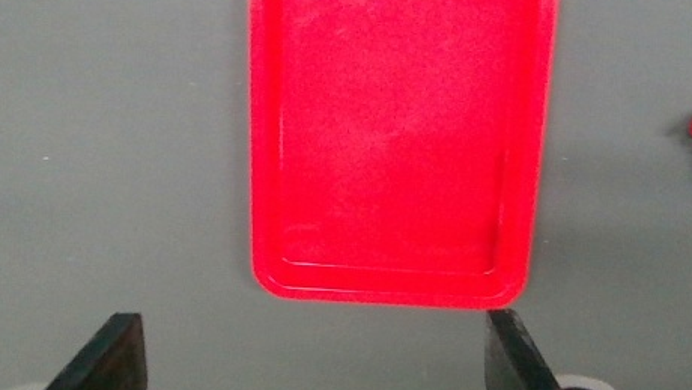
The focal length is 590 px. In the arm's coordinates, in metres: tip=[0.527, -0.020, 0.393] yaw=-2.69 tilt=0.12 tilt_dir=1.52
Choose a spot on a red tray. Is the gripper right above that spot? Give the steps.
Red tray: pixel (403, 125)
Going straight down, the gripper lands at: (367, 112)
Error right in the image ~ 0.035 m
Error up in the image ~ -0.013 m
Image right, in the arm's axes = (cos(yaw), sin(yaw)) = (cos(-2.69), sin(-2.69)) = (-0.900, -0.436)
Image up, in the arm's axes = (-sin(yaw), cos(yaw)) = (0.436, -0.900)
Move = error right * image right + error up * image up = 0.035 * (-0.900, -0.436) + (-0.013) * (0.436, -0.900) = (-0.037, -0.004) m
Goal = tip + move = (0.527, -0.020) + (-0.037, -0.004) = (0.490, -0.024) m
Length of the move = sqrt((-0.037)**2 + (-0.004)**2) = 0.037 m
Lined up (within 0.02 m)? 0.037 >= 0.02, so no
